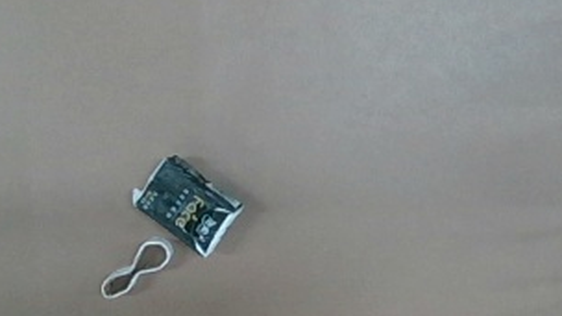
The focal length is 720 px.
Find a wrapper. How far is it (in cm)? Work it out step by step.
Position in the image: (187, 206)
Opposite edges: (149, 177), (224, 231)
Apparent span = √((224 - 149)² + (231 - 177)²) = 92 px
True span ≈ 7.7 cm
Depth = focal length · true span / apparent span = 720 · 7.7 / 92 = 60.3 cm
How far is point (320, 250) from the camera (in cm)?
62.5
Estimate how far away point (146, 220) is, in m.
0.625
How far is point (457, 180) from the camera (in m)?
0.612
